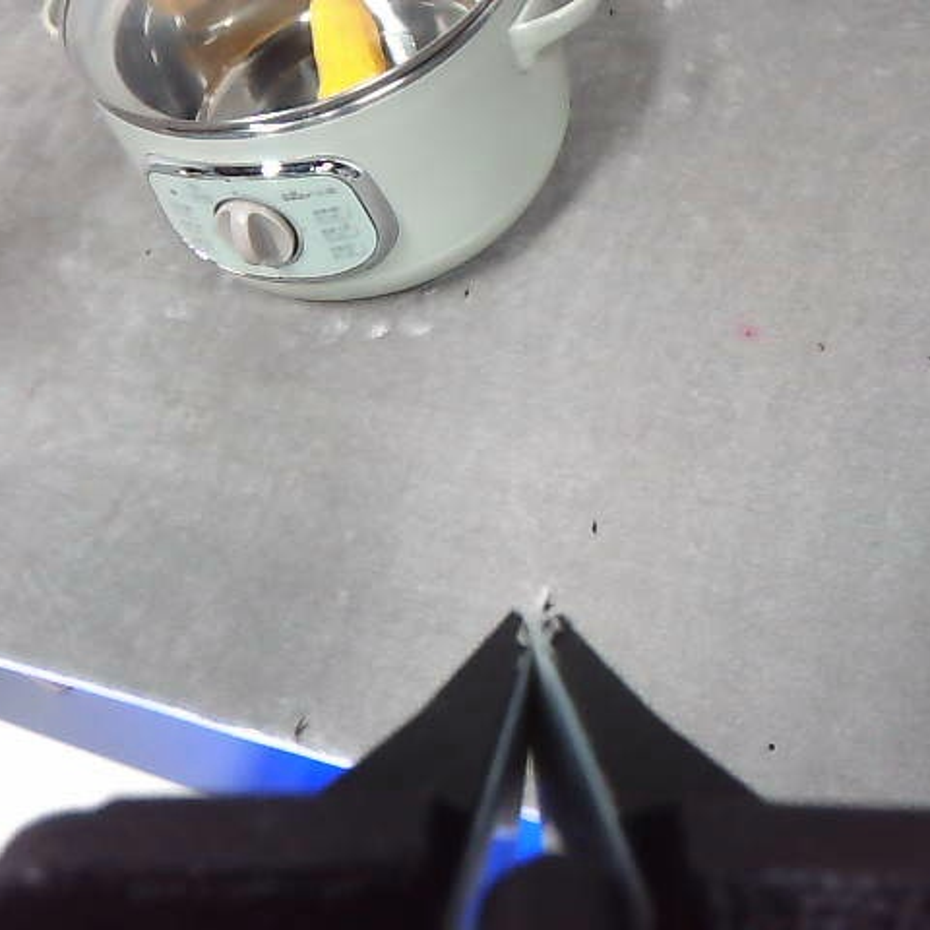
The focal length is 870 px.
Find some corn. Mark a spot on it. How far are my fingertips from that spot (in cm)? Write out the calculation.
Where the fingertips would meet: at (541, 630), depth ≈ 13.4 cm
Corn: at (351, 39), depth ≈ 48.6 cm
Forward = object depth − fingertip depth = 48.6 − 13.4 = 35.2 cm
Right of the fingertips ≈ -10.6 cm
Down from the fingertips ≈ -26.0 cm
Total distance = √(forward² + right² + down²) = √(35.2² + (-10.6)² + (-26.0)²) = 45.0 cm
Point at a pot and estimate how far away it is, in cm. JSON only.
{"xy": [326, 146], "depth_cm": 38.5}
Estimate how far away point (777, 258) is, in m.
0.464
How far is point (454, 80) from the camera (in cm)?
39.1
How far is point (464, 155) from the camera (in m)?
0.421
